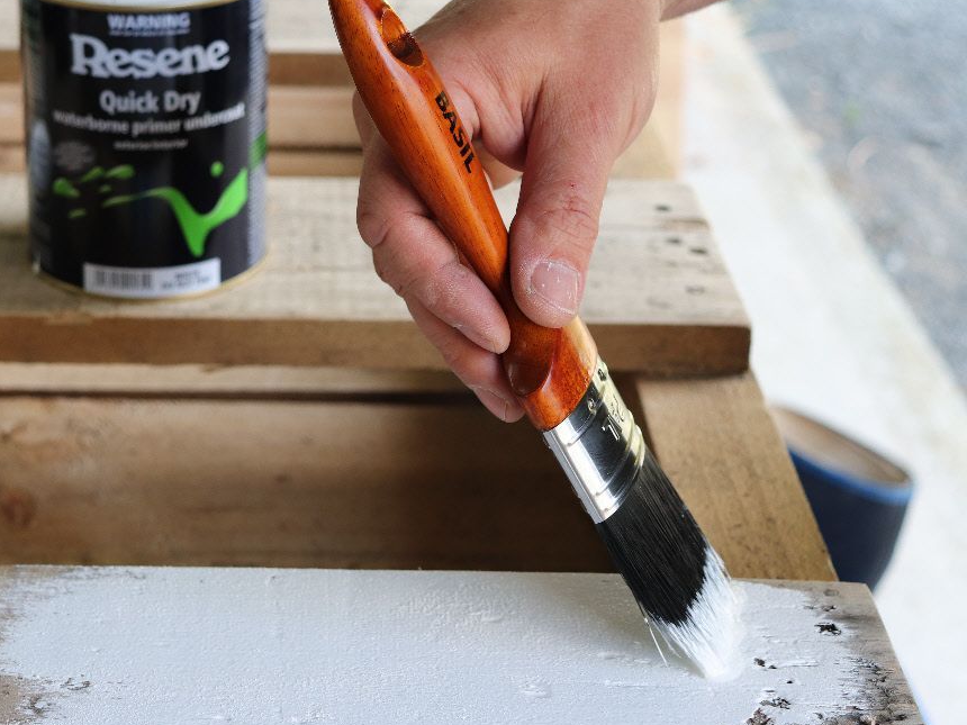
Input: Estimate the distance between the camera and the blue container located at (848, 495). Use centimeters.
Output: 93.8 centimeters, roughly.
